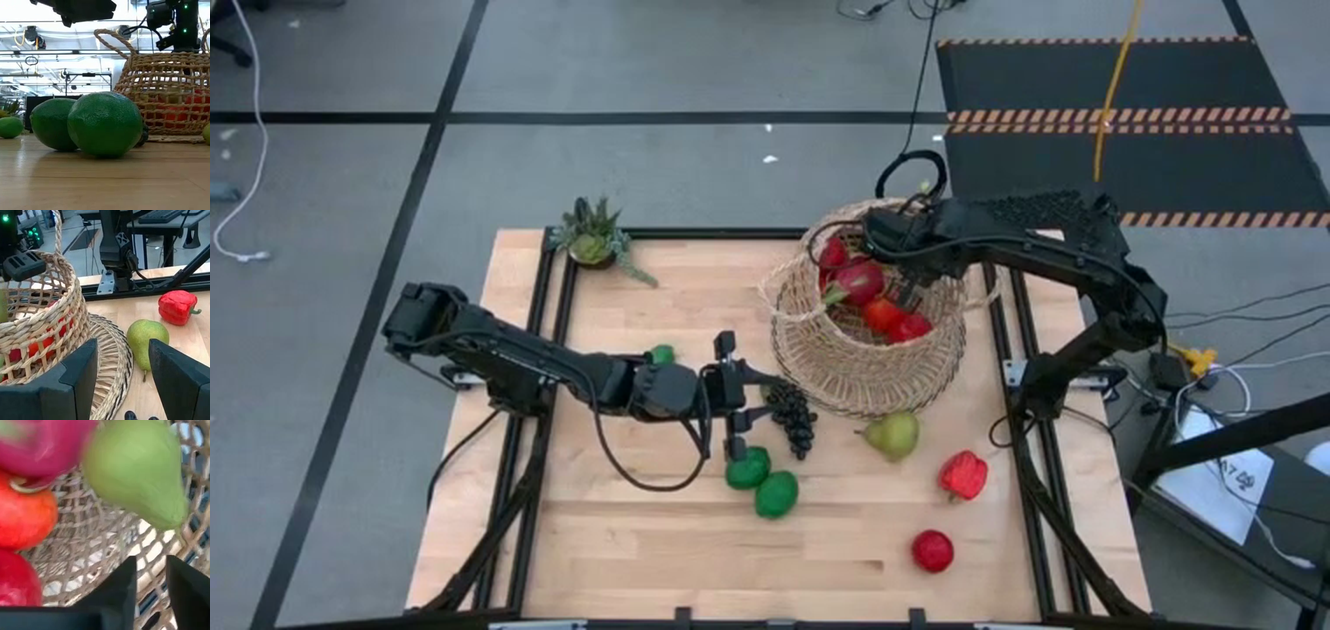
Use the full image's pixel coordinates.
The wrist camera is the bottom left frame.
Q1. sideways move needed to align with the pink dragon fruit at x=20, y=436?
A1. The side offset from the fingertips to the pink dragon fruit at x=20, y=436 works out to 8 cm left.

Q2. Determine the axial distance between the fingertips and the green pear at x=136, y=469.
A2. Counting only the direction the gripper points, the green pear at x=136, y=469 is ahead of the jaw tips by 5 cm.

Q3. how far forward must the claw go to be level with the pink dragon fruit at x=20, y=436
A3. For the fingertips to be even with the pink dragon fruit at x=20, y=436, the arm must advance 5 cm.

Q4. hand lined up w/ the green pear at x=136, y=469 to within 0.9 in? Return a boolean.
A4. False

